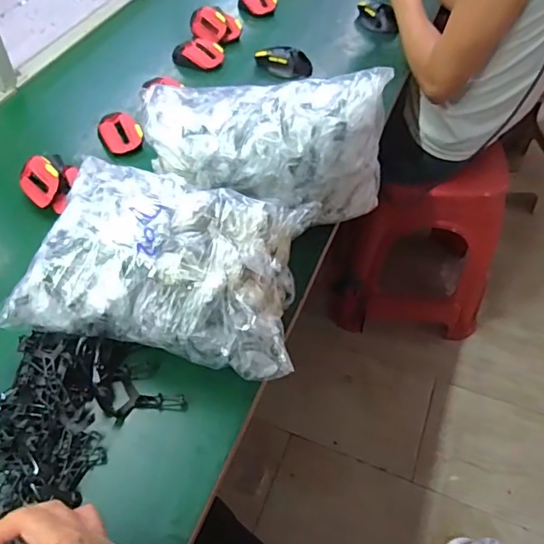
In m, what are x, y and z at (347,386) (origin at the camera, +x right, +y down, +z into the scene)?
(0.188, 0.299, 1.359)

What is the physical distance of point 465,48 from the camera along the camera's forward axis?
89.9 centimetres

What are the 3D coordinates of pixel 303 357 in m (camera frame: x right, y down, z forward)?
(0.074, 0.227, 1.361)

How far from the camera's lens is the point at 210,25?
1050mm

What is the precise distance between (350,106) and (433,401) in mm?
972

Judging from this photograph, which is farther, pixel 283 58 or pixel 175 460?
pixel 283 58

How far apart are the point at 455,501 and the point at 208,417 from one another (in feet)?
2.822

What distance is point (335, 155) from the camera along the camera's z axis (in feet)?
2.022

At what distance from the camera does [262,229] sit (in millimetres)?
572

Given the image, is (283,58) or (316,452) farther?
(316,452)

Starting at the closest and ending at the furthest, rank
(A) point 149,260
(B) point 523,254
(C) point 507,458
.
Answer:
1. (A) point 149,260
2. (C) point 507,458
3. (B) point 523,254

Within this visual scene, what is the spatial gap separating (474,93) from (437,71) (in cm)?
10.5

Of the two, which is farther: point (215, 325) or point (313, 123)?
point (313, 123)

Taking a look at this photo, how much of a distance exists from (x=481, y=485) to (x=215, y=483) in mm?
900

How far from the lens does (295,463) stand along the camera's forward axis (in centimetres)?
122.7

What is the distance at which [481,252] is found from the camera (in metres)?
1.304

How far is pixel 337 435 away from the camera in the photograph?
1283 mm

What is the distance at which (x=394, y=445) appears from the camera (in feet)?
4.173

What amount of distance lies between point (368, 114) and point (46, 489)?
52.4 cm

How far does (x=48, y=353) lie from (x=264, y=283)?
261mm

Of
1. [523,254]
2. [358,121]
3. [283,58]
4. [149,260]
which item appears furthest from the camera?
[523,254]

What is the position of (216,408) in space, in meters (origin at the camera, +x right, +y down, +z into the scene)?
(-0.066, 0.158, 0.584)

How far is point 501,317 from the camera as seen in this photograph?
151.9 centimetres
